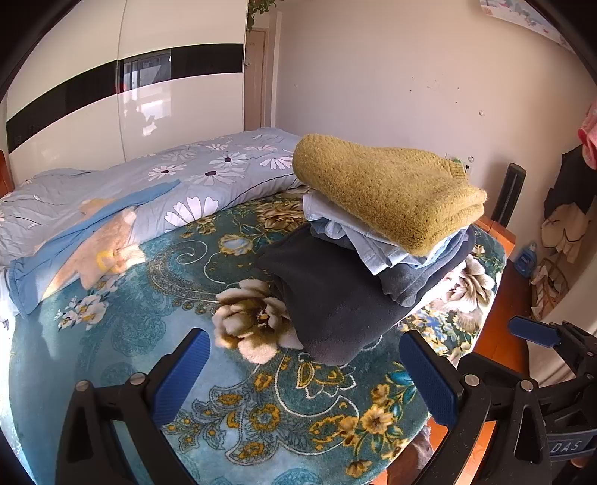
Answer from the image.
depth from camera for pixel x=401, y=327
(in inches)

13.3in

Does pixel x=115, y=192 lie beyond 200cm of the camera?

no

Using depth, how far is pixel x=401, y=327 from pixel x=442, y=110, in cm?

191.1cm

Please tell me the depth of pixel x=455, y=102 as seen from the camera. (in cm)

116.4cm

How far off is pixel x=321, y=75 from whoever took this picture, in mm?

2018mm

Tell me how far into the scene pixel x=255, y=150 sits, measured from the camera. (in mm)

931mm

